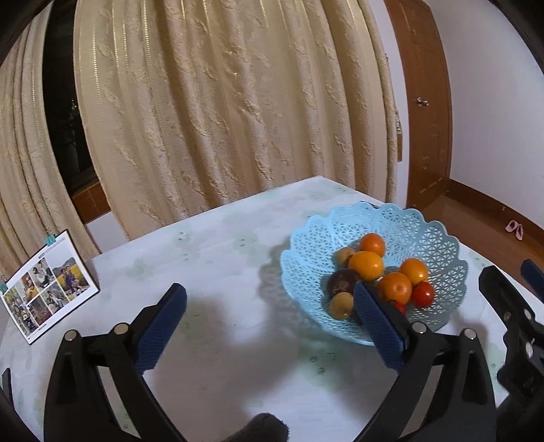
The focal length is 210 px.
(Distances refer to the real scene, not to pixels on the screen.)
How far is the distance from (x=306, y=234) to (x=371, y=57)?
87.8 cm

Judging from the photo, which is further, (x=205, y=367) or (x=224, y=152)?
(x=224, y=152)

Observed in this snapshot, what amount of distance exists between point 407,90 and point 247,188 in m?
1.25

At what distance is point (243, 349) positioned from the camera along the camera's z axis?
0.636 ft

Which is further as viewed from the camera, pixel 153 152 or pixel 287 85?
pixel 287 85

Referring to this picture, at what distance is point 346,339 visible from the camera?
131 mm

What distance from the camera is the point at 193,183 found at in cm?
68.6

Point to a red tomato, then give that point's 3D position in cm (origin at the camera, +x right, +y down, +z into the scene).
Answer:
(422, 294), at (15.6, 7.1, 16.3)

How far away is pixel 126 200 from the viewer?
56.0 centimetres

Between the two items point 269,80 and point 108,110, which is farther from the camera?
point 269,80

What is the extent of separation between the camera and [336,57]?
573mm

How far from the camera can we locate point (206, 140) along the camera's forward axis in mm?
534

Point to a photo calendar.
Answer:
[48, 286]

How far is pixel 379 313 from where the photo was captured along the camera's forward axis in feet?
0.25

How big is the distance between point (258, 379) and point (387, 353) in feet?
0.49

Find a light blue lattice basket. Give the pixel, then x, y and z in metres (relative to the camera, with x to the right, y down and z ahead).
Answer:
[439, 245], at (0.215, 0.026, 0.201)

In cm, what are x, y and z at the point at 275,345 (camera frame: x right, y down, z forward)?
(0.6, 12.6, 19.3)

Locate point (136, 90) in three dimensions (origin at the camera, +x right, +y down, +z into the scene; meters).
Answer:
(-0.357, -0.357, 0.387)

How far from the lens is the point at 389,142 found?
2.605 ft

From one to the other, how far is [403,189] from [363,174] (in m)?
0.69

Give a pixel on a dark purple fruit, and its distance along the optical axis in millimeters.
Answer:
(342, 281), 212 millimeters
